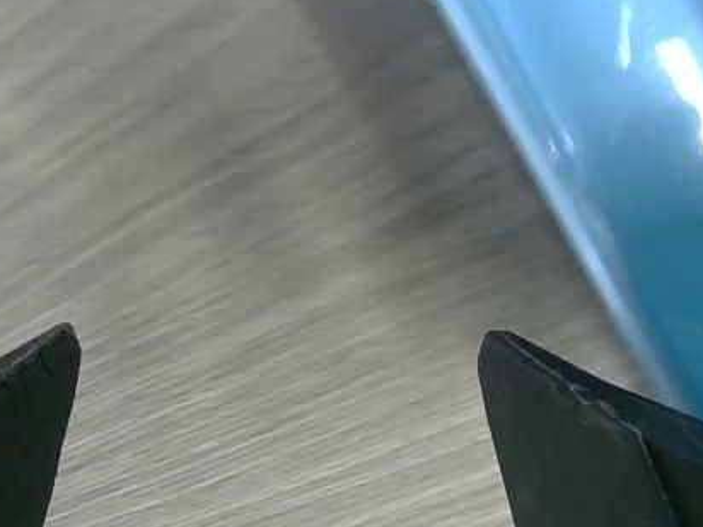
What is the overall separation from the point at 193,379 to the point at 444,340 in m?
0.079

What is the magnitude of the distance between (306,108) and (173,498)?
0.448 feet

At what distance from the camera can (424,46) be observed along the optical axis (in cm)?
16.4

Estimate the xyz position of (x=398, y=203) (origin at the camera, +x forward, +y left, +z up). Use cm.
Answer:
(17.6, -1.2, 1.6)

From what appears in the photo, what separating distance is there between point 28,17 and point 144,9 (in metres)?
0.038

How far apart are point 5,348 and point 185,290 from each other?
0.243 ft

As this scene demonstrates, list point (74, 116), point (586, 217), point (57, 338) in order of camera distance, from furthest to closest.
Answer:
point (74, 116), point (586, 217), point (57, 338)

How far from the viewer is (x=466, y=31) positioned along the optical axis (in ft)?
0.526

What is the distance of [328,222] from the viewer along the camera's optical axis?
182 mm

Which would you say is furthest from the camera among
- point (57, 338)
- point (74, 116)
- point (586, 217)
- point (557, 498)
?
point (74, 116)

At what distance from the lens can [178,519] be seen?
22.2cm

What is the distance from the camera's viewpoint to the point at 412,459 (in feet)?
0.644

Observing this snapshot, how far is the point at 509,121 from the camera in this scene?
0.165 meters

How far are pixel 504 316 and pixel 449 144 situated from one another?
47 mm

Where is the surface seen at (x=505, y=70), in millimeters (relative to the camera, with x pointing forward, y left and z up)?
(161, -36, 46)

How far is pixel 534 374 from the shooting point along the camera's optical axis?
0.398 ft

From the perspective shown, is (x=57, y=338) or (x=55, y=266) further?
(x=55, y=266)

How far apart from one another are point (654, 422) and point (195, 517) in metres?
0.168

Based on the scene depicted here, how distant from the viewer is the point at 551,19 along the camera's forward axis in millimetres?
156

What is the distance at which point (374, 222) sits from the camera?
7.06 inches

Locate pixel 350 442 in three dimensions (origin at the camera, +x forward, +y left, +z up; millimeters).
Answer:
(199, 0, -53)

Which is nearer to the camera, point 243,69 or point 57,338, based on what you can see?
point 57,338
